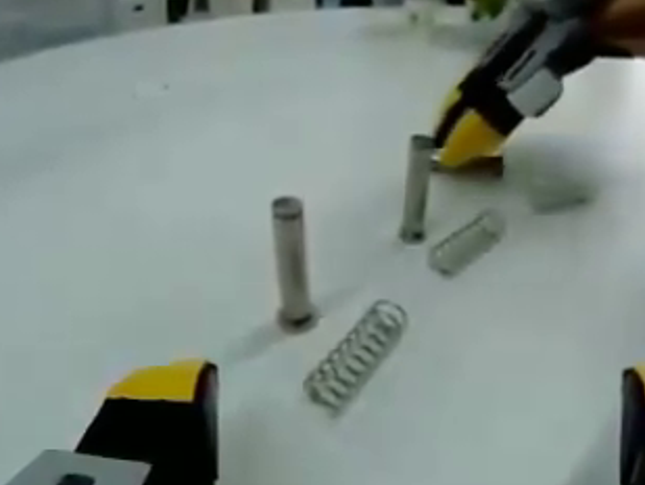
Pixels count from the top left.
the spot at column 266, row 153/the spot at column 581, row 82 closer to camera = spot at column 266, row 153
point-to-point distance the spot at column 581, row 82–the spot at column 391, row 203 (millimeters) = 524
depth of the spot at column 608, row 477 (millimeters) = 113
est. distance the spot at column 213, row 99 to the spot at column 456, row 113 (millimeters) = 275
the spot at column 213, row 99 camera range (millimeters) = 453
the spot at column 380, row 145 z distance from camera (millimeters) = 348
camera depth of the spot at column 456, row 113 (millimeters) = 295
